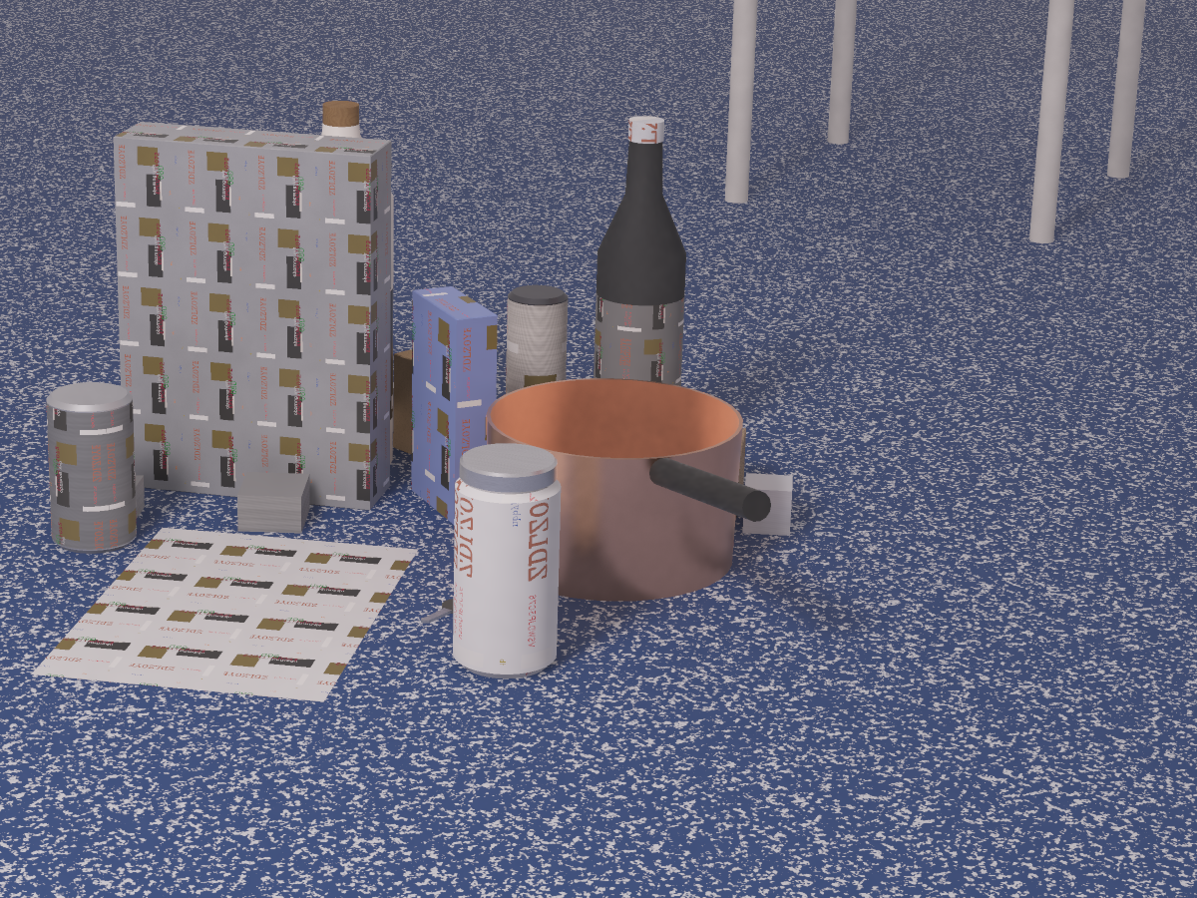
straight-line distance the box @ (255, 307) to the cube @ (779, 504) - 1.5 ft.
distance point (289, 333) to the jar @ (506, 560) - 1.3 ft.
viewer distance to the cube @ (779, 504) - 7.1 ft.
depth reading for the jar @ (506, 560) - 6.1 ft.
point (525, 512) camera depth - 6.1 ft.
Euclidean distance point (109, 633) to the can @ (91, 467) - 0.6 ft.
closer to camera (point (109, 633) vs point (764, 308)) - Point (109, 633).
